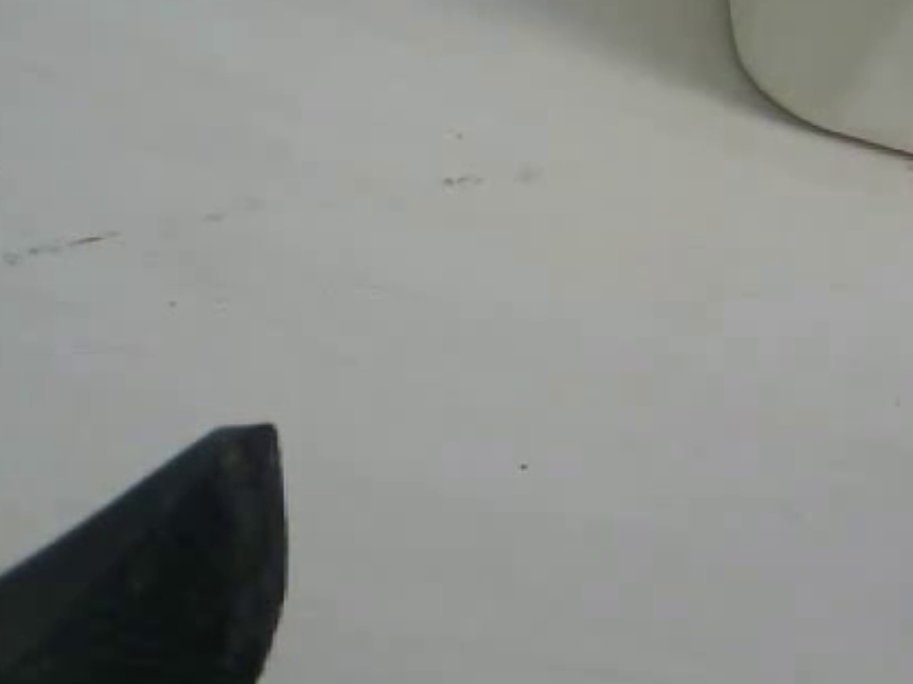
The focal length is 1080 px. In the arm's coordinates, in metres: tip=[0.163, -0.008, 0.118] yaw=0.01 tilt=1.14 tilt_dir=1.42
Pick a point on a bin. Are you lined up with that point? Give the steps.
Bin: at (883, 47)
Spot straight below the gripper: below the image
Offset right in the image ≈ 0.147 m
Offset up in the image ≈ 0.275 m
Image right, in the arm's axes = (cos(yaw), sin(yaw)) = (cos(0.01), sin(0.01)) = (1.000, 0.010)
Image up, in the arm's axes = (-sin(yaw), cos(yaw)) = (-0.010, 1.000)
Move = offset right * image right + offset up * image up = 0.147 * (1.000, 0.010) + 0.275 * (-0.010, 1.000) = (0.144, 0.276) m
New position = tip + move = (0.163, -0.008) + (0.144, 0.276) = (0.307, 0.268) m
Length of the move = sqrt(0.144^2 + 0.276^2) = 0.311 m
Lined up (within 0.02 m)? 0.311 >= 0.02, so no
